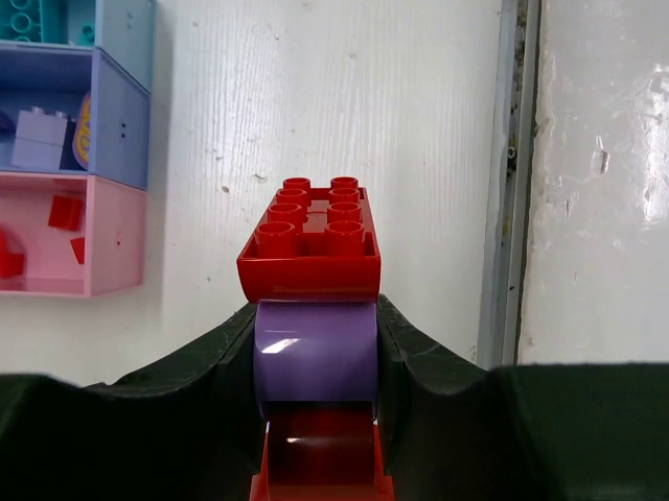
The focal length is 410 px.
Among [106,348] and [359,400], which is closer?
[359,400]

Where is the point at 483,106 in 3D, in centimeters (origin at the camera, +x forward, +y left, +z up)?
(32.4, -11.6, 11.9)

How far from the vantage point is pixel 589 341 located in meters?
0.328

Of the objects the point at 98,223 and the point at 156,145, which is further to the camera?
the point at 156,145

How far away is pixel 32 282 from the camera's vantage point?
28.5cm

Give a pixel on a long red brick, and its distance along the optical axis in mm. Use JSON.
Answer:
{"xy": [308, 240], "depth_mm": 100}

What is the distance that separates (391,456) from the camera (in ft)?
0.271

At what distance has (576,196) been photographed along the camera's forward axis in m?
0.325

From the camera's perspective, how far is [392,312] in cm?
11.9

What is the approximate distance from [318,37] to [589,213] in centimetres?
25.7

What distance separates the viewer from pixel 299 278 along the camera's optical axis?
9.6 centimetres

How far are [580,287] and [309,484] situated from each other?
11.71 inches

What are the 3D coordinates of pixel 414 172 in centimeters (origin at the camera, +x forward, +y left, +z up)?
(32.2, -6.0, 6.6)

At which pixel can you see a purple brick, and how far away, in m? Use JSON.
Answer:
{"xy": [314, 350], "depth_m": 0.100}

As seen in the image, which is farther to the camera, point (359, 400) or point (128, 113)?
point (128, 113)

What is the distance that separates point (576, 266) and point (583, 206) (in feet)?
0.161

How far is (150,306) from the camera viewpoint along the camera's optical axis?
315mm

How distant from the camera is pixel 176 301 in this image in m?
0.316

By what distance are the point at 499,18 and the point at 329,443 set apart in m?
0.347
